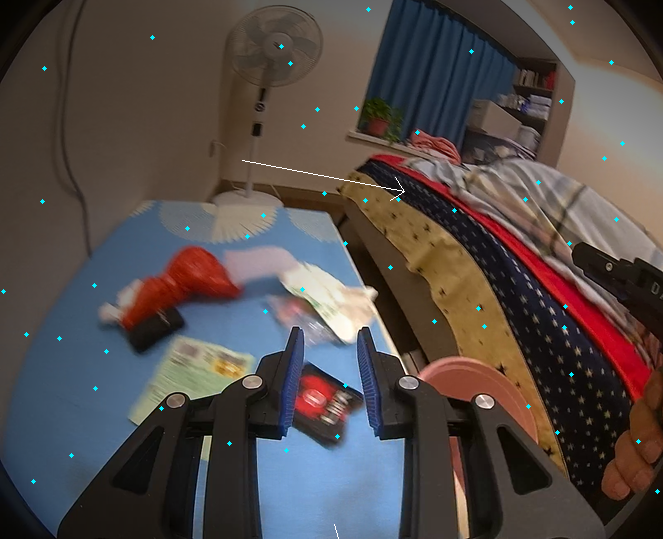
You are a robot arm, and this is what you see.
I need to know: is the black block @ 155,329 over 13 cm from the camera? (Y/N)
Y

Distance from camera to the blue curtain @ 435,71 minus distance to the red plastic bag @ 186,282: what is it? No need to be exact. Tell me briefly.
About 138 cm.

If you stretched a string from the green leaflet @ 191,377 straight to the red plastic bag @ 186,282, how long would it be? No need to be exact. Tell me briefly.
Around 11 cm, point to point.

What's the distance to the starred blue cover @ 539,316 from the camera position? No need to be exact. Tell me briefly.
30 cm from the camera.

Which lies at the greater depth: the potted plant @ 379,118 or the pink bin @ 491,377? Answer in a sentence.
The potted plant is further.

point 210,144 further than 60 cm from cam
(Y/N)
Y

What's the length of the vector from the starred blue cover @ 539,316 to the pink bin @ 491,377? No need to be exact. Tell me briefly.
Around 14 cm, point to point.

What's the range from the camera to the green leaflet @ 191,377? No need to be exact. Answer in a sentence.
I'd estimate 21 cm.

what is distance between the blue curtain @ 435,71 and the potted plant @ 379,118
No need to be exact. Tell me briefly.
Roughly 97 cm.

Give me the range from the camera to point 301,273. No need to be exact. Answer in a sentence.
The depth is 36 cm.

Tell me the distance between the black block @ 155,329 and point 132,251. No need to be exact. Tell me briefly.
Straight line: 20 cm.

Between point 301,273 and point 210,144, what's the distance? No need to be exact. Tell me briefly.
Best guess: 103 cm.

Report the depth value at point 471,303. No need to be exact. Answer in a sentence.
It's 45 cm away.

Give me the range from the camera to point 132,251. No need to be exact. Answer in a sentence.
I'd say 32 cm.

